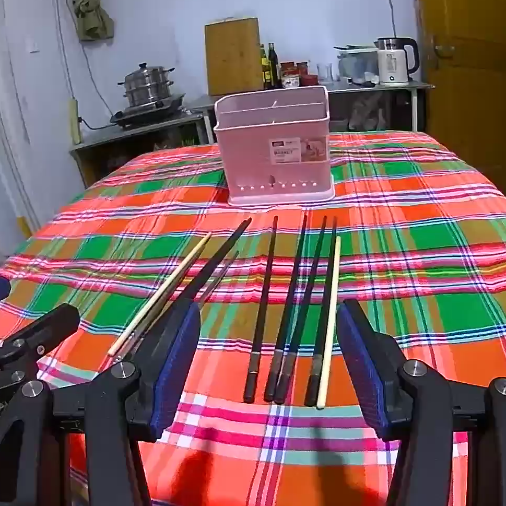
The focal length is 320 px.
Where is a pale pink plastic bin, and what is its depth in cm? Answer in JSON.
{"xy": [272, 136], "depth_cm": 38.5}
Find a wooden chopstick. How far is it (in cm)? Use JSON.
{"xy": [248, 395], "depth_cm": 19.0}
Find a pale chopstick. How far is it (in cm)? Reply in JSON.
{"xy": [324, 386], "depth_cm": 18.5}
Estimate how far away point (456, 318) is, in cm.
20.7
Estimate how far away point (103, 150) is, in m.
1.600
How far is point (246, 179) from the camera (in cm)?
42.6
